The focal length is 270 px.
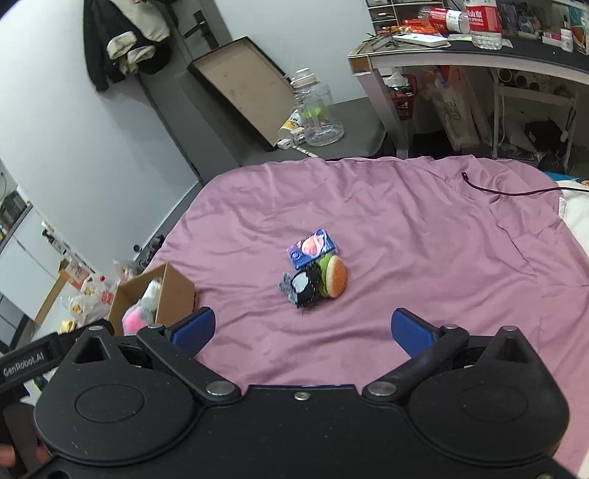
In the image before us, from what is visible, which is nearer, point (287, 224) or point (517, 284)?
point (517, 284)

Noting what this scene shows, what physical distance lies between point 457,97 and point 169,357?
2.877 feet

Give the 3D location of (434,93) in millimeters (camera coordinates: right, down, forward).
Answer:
(406, -454, 681)

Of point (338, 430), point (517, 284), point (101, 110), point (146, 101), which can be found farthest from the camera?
point (146, 101)

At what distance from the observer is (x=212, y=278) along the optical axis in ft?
1.693

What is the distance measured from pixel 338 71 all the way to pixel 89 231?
58.13 inches

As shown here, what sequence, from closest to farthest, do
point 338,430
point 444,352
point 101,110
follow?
point 338,430 < point 444,352 < point 101,110

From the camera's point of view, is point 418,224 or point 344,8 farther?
point 344,8

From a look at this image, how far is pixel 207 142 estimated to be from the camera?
1509mm

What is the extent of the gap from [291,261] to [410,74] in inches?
28.84

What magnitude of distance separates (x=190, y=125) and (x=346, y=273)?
1.481 meters

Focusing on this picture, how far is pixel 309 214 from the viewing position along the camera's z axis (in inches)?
20.78

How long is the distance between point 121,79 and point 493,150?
72.17 inches

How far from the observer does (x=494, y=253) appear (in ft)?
1.063

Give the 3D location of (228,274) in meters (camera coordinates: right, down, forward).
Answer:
(-0.140, 0.061, 0.505)

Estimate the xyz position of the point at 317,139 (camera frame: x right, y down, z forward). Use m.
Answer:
(0.046, -0.301, 0.766)

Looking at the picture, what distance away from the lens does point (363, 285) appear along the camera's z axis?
37.3cm

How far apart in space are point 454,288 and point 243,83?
91.6 cm

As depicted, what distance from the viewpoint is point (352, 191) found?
0.515 meters

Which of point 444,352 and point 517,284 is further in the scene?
point 517,284

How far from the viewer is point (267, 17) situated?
79.7cm

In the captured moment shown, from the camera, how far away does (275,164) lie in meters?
0.687

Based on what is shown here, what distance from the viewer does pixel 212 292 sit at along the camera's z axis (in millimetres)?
488
